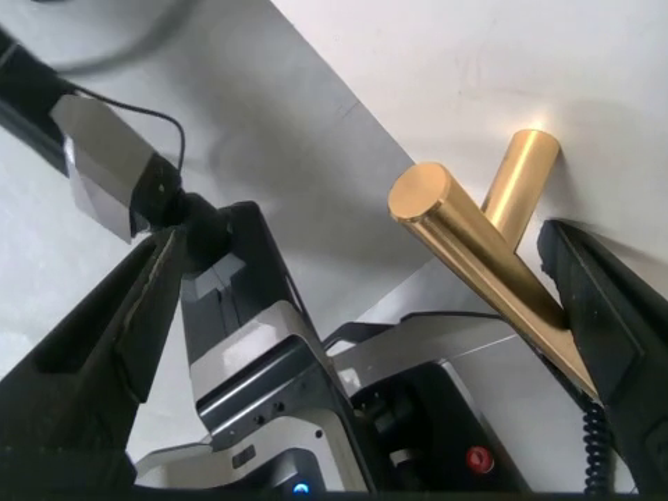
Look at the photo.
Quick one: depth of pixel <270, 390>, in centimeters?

53.5 centimeters.

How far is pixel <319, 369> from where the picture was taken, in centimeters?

53.0 centimeters.

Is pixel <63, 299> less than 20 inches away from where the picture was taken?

No.

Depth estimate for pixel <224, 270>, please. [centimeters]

63.1 centimeters.

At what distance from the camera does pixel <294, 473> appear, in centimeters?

48.2 centimeters.

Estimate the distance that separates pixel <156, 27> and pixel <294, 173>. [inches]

10.9 inches.

